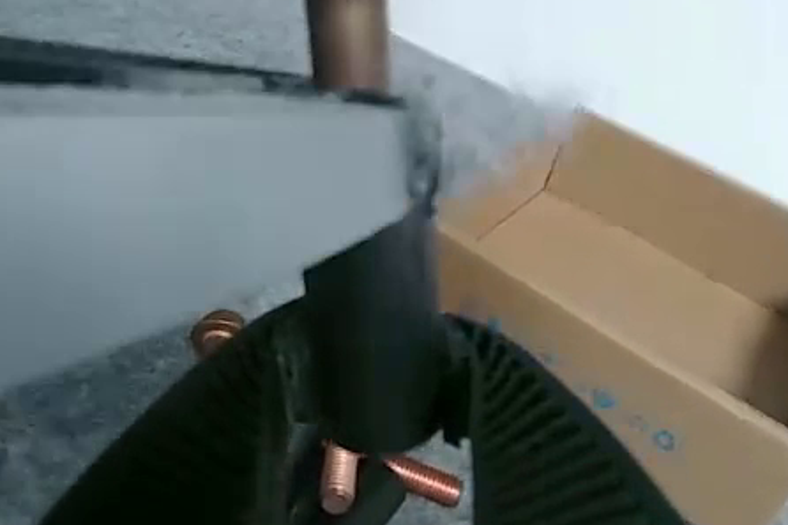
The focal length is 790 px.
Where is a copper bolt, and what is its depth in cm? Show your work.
Location: (424, 479)
Opposite edges: (385, 464), (460, 495)
Span in the image = √((460 - 385)² + (495 - 464)²) = 81 px
True span ≈ 2.5 cm
Distance from the camera = focal length × true span / span in the image = 790 × 2.5 / 81 = 24.4 cm
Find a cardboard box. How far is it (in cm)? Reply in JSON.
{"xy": [688, 303], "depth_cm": 36.1}
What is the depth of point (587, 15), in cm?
48.3
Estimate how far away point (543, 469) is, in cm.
9.2
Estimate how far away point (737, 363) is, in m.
0.335
